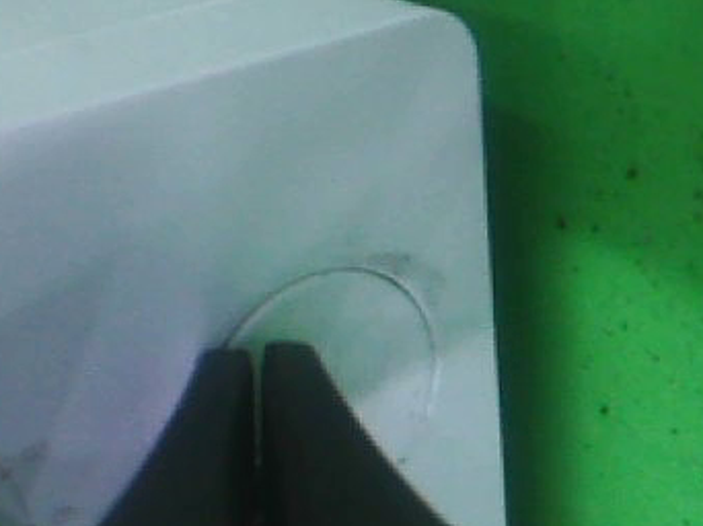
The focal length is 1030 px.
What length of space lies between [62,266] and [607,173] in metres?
0.07

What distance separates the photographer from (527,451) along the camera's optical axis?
172 millimetres

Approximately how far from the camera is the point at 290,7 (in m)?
0.14

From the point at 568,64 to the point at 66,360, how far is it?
0.08 meters

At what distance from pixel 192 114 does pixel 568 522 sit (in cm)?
9.4

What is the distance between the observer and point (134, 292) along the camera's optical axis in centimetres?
11.0

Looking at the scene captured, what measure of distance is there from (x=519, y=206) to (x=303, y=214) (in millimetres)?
46

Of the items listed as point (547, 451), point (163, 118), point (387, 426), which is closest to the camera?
point (163, 118)

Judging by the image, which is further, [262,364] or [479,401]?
[479,401]

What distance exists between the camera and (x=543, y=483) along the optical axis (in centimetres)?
17.0

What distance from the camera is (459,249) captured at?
13.5 cm

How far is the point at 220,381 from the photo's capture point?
0.355 feet

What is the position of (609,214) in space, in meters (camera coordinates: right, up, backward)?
(0.034, 0.007, -0.141)

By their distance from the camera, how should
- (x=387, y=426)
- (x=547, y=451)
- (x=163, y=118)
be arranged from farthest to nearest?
1. (x=547, y=451)
2. (x=387, y=426)
3. (x=163, y=118)

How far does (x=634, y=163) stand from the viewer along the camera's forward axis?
0.14 m

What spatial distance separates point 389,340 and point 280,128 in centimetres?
3.2

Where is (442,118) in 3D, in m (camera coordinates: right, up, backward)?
(0.011, 0.018, -0.129)

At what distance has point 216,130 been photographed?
0.366 feet

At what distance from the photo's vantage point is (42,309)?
0.345 feet

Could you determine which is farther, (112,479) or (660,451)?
(660,451)

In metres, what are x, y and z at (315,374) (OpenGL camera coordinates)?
(-0.004, -0.012, -0.115)

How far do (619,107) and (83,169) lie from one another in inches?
2.72

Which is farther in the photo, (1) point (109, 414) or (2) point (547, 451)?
(2) point (547, 451)
